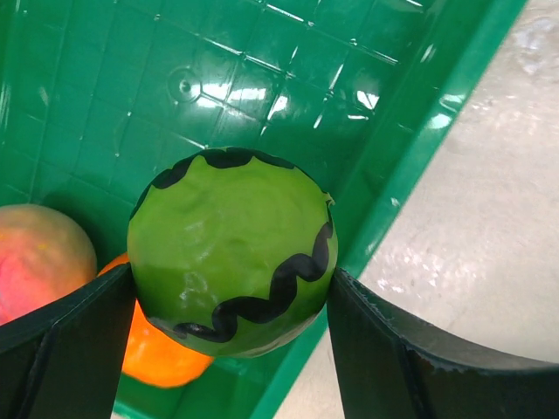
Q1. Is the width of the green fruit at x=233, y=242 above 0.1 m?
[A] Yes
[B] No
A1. B

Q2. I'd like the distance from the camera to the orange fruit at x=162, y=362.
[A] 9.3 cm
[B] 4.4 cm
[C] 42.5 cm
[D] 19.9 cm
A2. D

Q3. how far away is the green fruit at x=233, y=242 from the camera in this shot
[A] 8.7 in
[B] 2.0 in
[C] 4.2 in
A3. C

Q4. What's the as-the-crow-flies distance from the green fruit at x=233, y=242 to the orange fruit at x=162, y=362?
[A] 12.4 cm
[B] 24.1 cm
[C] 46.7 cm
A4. A

